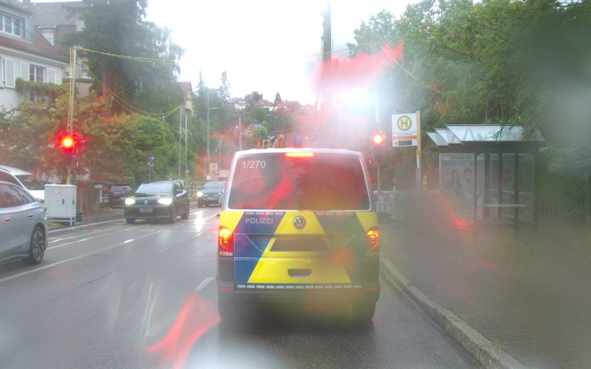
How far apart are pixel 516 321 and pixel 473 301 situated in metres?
1.48

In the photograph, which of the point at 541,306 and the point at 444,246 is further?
the point at 444,246

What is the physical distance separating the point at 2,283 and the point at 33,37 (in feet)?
107

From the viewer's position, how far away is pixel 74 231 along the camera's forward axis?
20974 millimetres

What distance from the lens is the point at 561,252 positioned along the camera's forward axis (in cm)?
1212

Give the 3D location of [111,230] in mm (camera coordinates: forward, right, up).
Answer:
(21274, -6014, -1427)

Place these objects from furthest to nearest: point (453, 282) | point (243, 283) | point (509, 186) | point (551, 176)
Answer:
point (551, 176), point (509, 186), point (453, 282), point (243, 283)

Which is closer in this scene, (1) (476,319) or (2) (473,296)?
(1) (476,319)

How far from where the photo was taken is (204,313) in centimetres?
790

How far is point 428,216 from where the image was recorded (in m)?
22.6

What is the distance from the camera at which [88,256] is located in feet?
44.7

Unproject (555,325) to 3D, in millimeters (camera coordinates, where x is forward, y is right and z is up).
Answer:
(6644, 2615, -1353)

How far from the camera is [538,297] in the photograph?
28.5 ft

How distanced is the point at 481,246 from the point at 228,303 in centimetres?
760

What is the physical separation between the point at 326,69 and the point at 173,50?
50.3 ft

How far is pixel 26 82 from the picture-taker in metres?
37.6

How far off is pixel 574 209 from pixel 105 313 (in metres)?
16.2

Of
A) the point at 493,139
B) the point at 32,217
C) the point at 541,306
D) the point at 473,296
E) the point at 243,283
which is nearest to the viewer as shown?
the point at 243,283

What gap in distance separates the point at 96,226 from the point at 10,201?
12.3 metres

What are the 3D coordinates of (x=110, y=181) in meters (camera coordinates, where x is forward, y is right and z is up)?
(40.31, -11.40, 0.20)

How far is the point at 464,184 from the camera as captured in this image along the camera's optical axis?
19.2 metres

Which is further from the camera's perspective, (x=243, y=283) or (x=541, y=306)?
(x=541, y=306)

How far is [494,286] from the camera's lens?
9.53 meters
